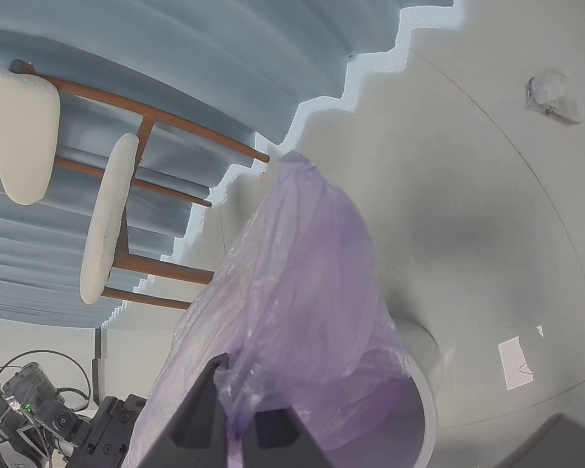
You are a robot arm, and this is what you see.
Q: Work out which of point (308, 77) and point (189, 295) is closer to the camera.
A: point (308, 77)
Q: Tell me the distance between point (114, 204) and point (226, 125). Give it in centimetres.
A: 46.2 cm
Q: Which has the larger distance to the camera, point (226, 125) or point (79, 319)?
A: point (79, 319)
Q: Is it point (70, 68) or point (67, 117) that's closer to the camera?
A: point (70, 68)
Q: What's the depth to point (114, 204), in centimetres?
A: 29.2 cm
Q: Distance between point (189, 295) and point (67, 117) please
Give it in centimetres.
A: 79.4 cm
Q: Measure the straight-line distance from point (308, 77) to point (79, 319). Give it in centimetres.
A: 313.1 cm
